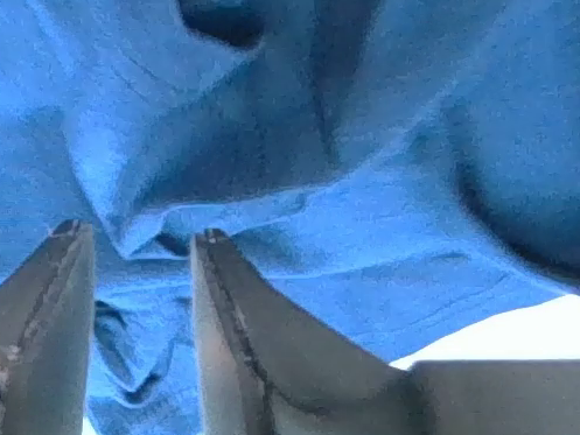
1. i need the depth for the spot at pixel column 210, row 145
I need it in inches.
7.1 in
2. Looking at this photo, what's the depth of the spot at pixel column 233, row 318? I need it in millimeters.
95 mm
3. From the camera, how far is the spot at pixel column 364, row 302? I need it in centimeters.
24.8 cm
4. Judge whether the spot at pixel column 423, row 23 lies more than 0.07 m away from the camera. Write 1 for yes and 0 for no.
1
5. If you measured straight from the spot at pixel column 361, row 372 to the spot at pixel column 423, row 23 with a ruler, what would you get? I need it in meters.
0.108 m
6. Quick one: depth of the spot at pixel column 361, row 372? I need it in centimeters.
7.9 cm
